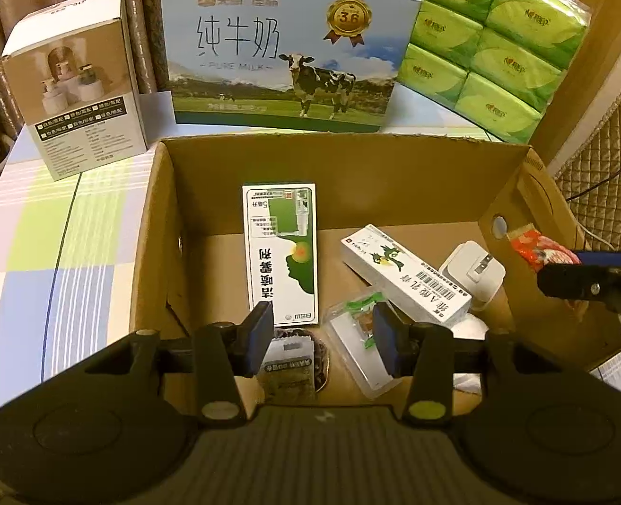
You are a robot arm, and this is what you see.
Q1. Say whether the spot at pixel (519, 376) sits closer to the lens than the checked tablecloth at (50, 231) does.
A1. Yes.

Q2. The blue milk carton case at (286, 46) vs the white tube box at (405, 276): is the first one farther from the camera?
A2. Yes.

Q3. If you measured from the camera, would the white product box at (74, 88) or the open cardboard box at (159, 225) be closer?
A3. The open cardboard box.

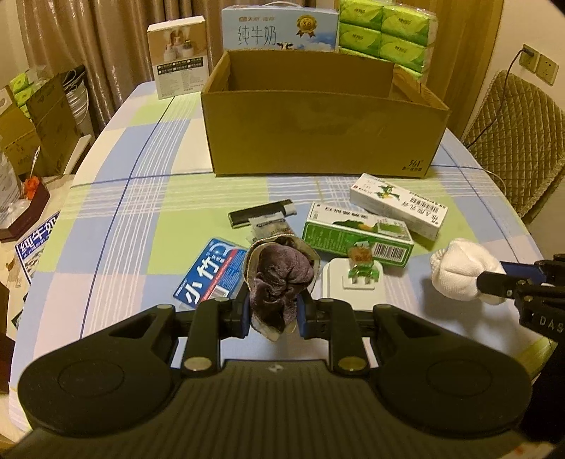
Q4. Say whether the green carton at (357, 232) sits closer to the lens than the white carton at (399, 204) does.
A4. Yes.

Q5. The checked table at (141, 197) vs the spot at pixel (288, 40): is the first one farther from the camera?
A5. No.

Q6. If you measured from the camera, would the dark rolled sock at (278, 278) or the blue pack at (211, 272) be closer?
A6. The dark rolled sock.

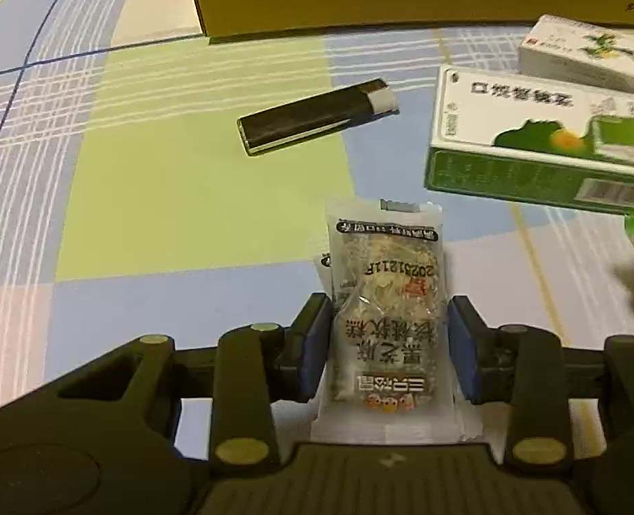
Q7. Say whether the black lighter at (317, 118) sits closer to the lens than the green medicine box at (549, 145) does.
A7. No.

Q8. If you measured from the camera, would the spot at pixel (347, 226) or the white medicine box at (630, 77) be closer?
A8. The spot at pixel (347, 226).

